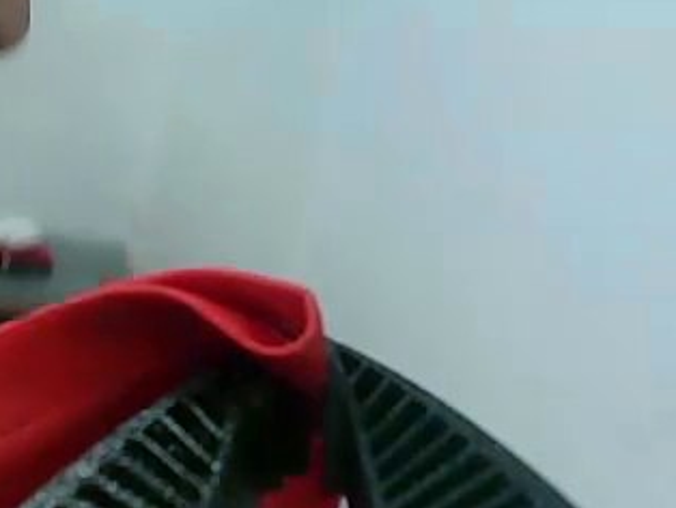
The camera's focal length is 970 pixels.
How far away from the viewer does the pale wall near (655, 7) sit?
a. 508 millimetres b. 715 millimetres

b

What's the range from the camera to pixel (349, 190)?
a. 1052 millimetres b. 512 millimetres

a

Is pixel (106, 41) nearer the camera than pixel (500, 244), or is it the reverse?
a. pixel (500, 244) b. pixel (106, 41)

a

